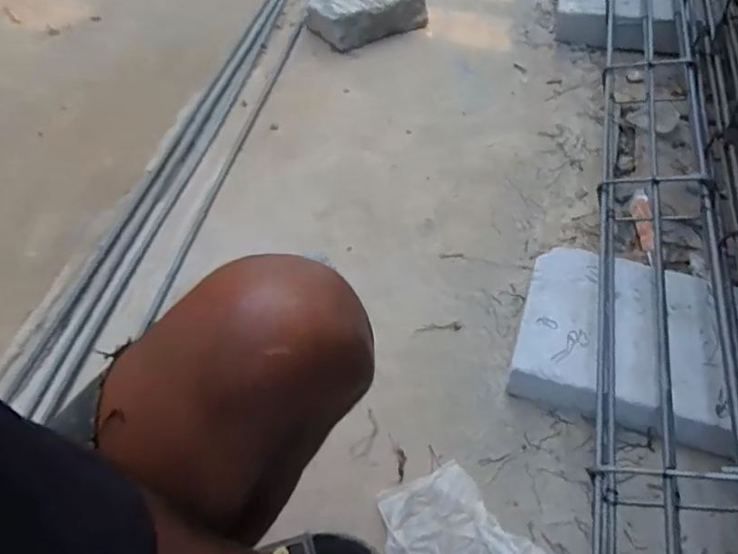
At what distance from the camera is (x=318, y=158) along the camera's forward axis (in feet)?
3.16

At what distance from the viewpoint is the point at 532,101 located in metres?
1.01

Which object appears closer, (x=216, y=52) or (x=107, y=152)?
(x=107, y=152)

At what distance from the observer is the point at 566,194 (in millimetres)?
870

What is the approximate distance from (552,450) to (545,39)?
2.856 ft

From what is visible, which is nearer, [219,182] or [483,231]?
[483,231]

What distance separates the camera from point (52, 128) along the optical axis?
1035 mm

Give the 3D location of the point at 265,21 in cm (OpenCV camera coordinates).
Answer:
(-21.5, -55.4, 122.4)

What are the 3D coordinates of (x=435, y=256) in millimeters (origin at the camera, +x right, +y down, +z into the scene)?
(103, -32, 829)

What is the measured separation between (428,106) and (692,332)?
24.24 inches

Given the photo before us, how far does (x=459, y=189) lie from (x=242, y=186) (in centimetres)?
35.1

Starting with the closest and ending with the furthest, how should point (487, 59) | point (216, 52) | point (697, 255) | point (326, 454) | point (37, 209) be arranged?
point (326, 454), point (697, 255), point (37, 209), point (487, 59), point (216, 52)

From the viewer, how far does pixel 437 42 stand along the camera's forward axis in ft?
3.69

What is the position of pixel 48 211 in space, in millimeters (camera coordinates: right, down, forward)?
(-474, -105, 933)

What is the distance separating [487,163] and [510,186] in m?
0.06

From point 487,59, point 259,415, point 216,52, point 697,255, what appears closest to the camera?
point 259,415

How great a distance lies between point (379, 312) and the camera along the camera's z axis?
77.9 cm

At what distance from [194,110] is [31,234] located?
1.117 feet

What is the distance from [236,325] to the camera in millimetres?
298

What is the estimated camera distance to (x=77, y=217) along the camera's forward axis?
3.040 feet

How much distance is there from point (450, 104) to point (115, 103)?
24.25 inches

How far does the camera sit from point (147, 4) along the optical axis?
1.28 metres
